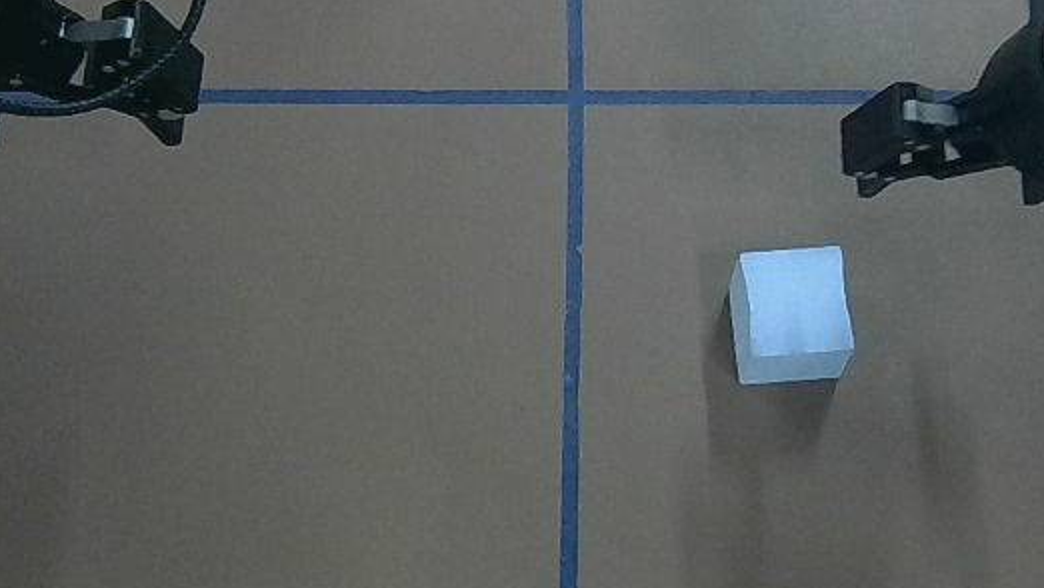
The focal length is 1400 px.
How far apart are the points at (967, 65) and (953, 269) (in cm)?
14.2
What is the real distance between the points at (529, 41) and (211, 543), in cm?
37.1
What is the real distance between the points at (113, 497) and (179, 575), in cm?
6.0
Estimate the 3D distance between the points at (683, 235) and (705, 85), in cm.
10.5
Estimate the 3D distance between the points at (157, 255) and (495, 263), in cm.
20.7
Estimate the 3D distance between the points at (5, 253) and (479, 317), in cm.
29.4
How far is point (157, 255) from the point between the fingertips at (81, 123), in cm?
19.9
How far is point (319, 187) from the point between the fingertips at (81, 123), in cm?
21.7
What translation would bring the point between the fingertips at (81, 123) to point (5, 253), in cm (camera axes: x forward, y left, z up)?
18.6, 11.6, -6.1
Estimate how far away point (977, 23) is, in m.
0.926
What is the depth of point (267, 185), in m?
0.876
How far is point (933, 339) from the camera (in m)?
0.844
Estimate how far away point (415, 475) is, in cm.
81.5
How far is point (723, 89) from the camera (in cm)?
90.2
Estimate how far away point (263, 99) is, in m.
0.897
